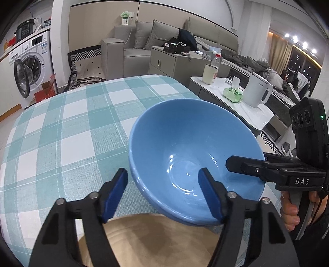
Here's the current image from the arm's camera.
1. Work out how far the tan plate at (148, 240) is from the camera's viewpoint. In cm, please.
12.1 cm
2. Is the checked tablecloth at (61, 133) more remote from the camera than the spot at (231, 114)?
yes
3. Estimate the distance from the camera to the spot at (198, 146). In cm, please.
20.4 cm
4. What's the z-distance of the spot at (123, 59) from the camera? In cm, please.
109.4 cm
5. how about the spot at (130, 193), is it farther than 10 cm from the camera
yes
